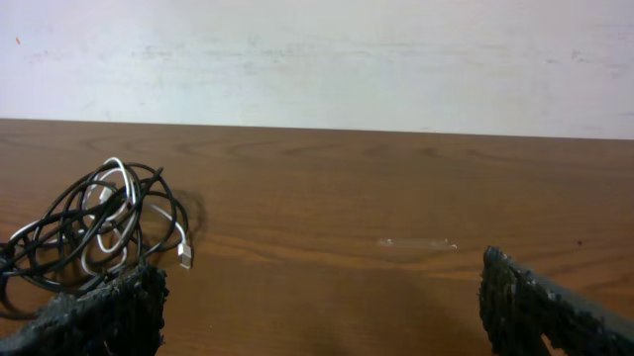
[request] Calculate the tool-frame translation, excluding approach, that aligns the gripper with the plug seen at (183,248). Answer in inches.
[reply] Aligning the claw with the plug seen at (183,248) in the end effector's frame takes 5.4 in to the left and 5.3 in down.
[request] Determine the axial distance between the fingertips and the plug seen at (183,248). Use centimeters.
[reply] About 19.8 cm, forward only.
